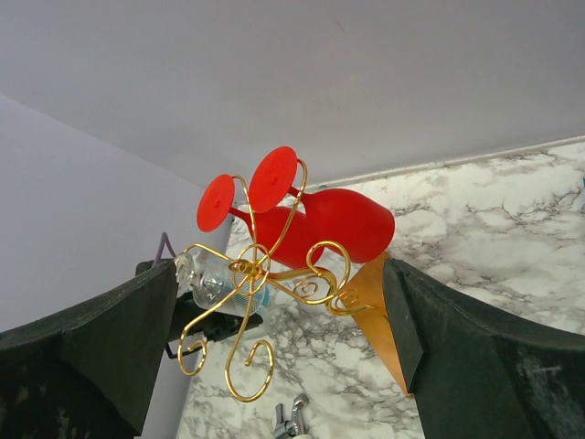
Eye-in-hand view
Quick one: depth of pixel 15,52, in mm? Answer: about 604mm
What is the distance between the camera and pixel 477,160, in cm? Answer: about 59.8cm
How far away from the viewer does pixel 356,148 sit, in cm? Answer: about 68.4cm
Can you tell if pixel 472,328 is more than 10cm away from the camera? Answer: no
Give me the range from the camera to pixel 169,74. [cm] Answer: about 58.6cm
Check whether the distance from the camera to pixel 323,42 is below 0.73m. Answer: yes
